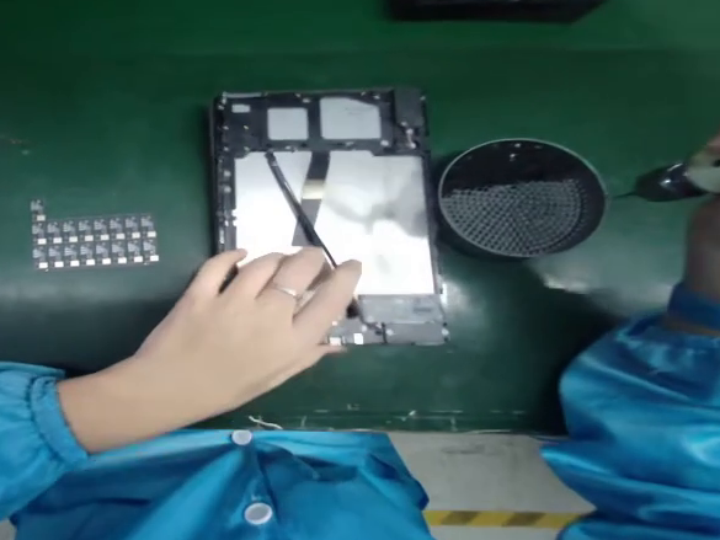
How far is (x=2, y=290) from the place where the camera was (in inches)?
8.22

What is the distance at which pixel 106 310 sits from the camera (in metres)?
0.237

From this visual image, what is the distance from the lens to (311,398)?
0.294m

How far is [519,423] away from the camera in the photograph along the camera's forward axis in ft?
1.179

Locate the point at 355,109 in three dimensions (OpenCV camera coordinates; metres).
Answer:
(-0.005, -0.154, 0.315)

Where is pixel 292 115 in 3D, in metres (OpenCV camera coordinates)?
(-0.047, -0.150, 0.297)

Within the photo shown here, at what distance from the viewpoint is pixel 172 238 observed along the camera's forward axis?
0.265 metres

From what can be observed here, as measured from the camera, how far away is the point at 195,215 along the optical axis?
0.276 m

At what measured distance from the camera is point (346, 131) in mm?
310

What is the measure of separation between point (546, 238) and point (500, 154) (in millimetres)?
88

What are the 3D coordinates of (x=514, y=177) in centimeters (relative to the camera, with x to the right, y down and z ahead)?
(10.1, -9.0, 37.0)

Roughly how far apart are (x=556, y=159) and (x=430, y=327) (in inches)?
7.71

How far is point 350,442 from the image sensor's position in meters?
0.459

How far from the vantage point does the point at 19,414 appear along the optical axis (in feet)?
0.470
